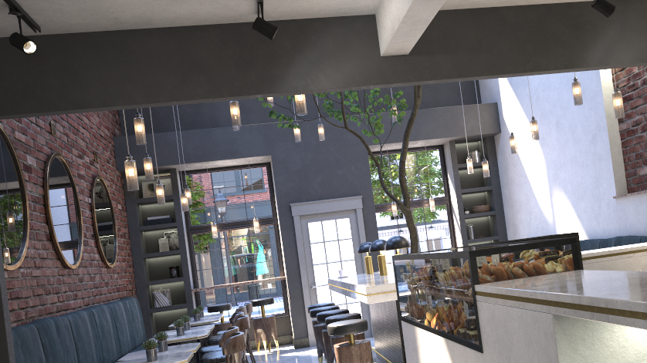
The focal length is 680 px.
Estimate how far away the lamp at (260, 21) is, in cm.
417.2
